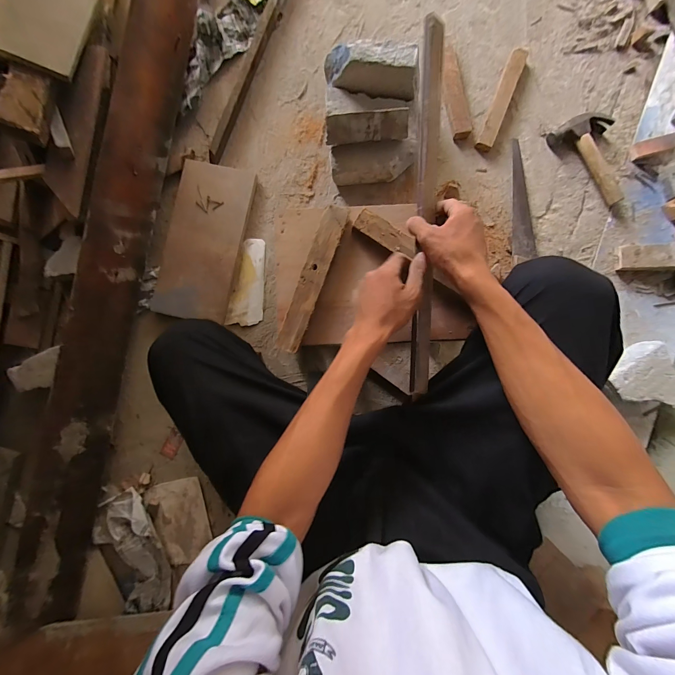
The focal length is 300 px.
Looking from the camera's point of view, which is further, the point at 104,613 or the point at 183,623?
the point at 104,613

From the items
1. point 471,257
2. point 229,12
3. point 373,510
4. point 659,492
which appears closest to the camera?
point 659,492

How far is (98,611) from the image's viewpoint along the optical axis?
66.9cm

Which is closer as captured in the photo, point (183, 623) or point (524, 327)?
point (183, 623)

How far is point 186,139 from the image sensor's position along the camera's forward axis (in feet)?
2.418

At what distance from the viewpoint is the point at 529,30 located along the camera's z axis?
0.709 metres

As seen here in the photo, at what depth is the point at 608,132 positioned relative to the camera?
70.1 cm

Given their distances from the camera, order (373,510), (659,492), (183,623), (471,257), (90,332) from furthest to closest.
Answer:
(90,332)
(373,510)
(471,257)
(659,492)
(183,623)

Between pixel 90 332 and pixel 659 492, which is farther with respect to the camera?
pixel 90 332

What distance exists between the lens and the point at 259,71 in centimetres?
75.2

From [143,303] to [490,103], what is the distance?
3.132ft

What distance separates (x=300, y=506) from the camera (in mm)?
301

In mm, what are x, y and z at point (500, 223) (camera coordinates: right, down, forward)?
(383, -267, 698)

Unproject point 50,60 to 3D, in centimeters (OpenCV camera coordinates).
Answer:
(-56.2, -54.2, 58.3)

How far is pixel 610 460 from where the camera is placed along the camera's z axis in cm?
25.2

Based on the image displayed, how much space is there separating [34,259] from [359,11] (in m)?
0.989

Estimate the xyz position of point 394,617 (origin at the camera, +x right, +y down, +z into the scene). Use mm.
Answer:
(45, 217, 231)

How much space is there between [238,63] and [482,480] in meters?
1.044

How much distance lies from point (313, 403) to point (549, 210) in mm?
732

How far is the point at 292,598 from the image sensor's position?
0.811ft

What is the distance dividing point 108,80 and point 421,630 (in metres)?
1.058

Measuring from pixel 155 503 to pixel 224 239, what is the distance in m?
0.640

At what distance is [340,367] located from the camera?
1.153 feet
